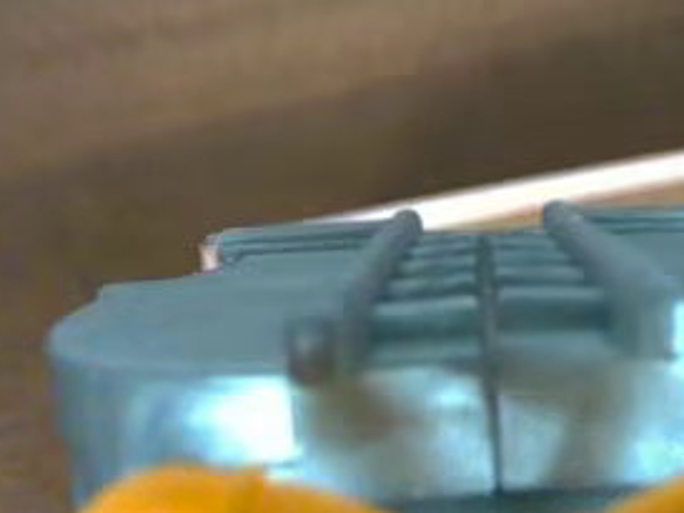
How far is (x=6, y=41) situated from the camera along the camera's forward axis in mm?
317

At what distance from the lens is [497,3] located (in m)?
0.294

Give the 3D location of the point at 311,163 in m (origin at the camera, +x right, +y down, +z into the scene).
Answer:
(-0.009, -0.032, 0.288)

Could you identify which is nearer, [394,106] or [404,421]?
[404,421]

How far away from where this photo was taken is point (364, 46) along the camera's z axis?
29.7 centimetres

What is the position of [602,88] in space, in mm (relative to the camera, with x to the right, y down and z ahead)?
(94, -61, 280)

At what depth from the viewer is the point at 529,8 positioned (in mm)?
292

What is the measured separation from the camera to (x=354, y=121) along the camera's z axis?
290 millimetres

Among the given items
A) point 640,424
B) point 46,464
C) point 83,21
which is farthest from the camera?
point 83,21

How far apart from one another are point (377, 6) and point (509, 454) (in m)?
0.265

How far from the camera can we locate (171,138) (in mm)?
298

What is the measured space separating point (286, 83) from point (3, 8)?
0.109 metres

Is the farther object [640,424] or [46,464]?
[46,464]

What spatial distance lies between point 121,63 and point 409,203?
0.118 m

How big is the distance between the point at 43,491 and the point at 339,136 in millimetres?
144

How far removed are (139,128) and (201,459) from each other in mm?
254

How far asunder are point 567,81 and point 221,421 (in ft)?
0.823

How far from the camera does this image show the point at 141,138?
0.983 ft

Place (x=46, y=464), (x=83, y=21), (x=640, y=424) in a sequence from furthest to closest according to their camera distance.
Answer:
(x=83, y=21), (x=46, y=464), (x=640, y=424)

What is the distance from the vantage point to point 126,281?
287 mm

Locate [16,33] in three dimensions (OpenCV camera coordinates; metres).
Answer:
(-0.115, -0.081, 0.318)

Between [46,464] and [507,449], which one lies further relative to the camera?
[46,464]

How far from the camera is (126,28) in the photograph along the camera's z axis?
0.312m
